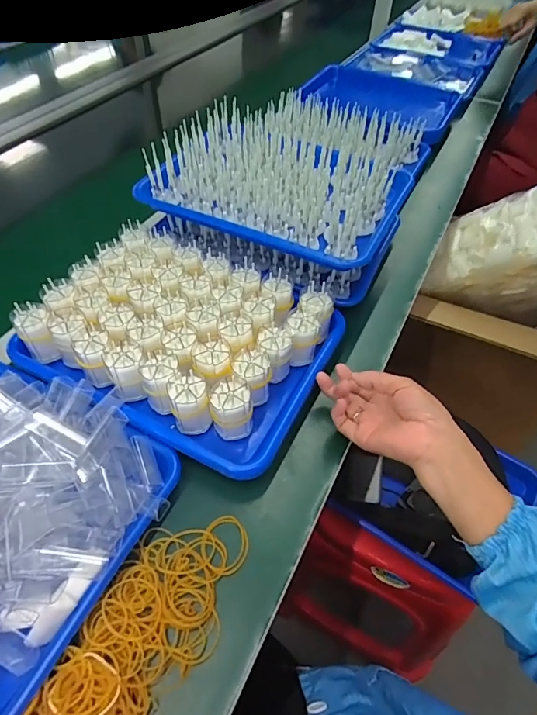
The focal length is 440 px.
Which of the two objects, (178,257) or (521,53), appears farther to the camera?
(521,53)

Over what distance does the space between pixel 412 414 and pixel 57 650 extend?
1.106ft

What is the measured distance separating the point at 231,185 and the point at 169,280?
0.154 meters

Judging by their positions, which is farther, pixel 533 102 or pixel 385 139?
pixel 533 102

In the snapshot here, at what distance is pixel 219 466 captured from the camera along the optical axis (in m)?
0.414

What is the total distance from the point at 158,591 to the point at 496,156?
131.8cm

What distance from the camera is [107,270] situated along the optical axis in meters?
0.520

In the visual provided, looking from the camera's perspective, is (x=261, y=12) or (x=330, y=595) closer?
(x=330, y=595)

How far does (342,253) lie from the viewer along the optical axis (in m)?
0.512

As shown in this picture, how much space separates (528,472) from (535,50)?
1194 millimetres

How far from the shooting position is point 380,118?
84.5 centimetres

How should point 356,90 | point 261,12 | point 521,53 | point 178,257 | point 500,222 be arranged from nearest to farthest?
point 178,257 → point 500,222 → point 356,90 → point 521,53 → point 261,12

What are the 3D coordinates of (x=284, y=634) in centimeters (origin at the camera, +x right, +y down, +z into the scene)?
(3.6, 62.4, 97.9)

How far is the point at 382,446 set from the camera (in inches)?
15.88

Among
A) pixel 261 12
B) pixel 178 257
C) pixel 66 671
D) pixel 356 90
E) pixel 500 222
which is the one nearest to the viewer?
pixel 66 671

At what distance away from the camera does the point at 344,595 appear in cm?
96.0

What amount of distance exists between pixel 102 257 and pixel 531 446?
1.199 metres

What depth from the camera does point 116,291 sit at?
502 millimetres

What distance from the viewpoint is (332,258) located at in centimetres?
50.7

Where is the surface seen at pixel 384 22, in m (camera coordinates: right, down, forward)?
(0.354, -1.024, 1.328)

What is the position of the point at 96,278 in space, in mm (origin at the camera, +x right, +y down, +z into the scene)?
(-202, -93, 512)

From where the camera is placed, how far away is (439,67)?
1151mm

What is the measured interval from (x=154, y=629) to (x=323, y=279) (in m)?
0.445
